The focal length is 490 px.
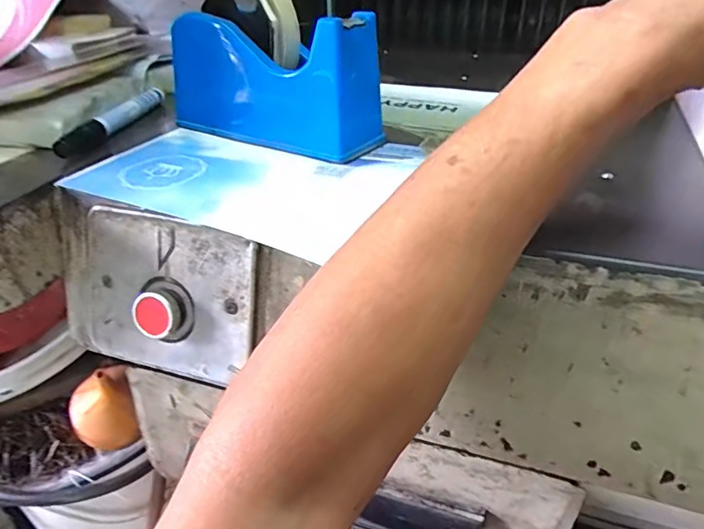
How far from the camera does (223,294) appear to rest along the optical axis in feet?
0.932

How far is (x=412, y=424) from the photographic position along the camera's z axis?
0.202 metres

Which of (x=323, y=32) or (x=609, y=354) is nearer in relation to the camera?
(x=609, y=354)

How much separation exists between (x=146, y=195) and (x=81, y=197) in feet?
0.149

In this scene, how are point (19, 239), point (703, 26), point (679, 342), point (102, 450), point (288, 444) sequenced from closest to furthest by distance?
point (288, 444), point (703, 26), point (679, 342), point (19, 239), point (102, 450)

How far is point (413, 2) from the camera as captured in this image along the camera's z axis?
85.0cm

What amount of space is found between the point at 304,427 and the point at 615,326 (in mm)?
156

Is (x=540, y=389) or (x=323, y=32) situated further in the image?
(x=323, y=32)

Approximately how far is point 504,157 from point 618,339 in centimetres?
10.9

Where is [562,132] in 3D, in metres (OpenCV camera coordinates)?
(0.082, -0.051, 0.195)

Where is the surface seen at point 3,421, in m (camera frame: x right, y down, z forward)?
(-0.508, 0.229, 0.704)

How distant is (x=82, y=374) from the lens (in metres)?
0.745

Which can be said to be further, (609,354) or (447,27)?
(447,27)

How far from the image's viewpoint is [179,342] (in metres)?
0.303

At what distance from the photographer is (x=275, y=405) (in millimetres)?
175

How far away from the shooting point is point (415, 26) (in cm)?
88.0

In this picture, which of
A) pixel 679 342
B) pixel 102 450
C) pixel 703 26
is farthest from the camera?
pixel 102 450

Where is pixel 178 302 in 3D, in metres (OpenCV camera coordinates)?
(-0.104, 0.023, 0.294)

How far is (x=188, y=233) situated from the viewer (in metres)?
0.282

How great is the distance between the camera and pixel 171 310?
287 millimetres

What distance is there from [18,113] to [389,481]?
38.5cm

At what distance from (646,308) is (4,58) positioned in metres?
0.702

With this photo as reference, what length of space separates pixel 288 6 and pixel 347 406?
0.889ft
